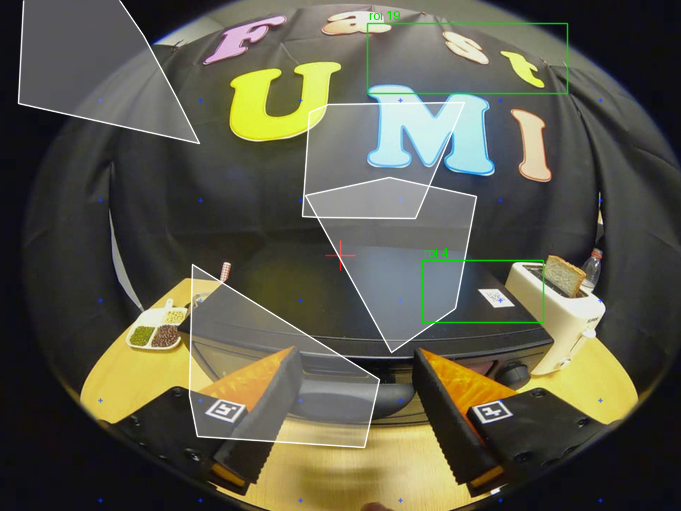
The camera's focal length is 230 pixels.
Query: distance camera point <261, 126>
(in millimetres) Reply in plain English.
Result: Point <261, 126> has a depth from the camera of 471 mm.
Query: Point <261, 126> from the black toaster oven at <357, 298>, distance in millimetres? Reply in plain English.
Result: Measured point to point, point <261, 126> and the black toaster oven at <357, 298> are 553 mm apart.
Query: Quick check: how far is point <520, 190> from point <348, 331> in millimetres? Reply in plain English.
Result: distance from point <520, 190> to point <348, 331> is roughly 690 mm
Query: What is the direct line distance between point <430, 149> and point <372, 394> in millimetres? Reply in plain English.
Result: The Euclidean distance from point <430, 149> to point <372, 394> measures 585 mm.
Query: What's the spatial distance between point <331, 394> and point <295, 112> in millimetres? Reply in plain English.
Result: The real-world distance between point <331, 394> and point <295, 112> is approximately 628 mm.
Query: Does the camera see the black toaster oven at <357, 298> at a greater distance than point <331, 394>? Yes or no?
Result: Yes.
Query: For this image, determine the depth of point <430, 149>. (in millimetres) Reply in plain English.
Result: The estimated depth of point <430, 149> from the camera is 481 mm.
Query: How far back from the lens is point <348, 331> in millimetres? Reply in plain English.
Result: Point <348, 331> is at a depth of 152 mm.
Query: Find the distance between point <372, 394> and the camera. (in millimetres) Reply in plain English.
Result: The distance from the camera to point <372, 394> comes out to 105 mm.
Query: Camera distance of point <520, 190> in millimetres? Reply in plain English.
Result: The distance from the camera to point <520, 190> is 495 mm.
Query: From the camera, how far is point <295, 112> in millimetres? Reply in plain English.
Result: Judging by eye, point <295, 112> is 460 mm from the camera.
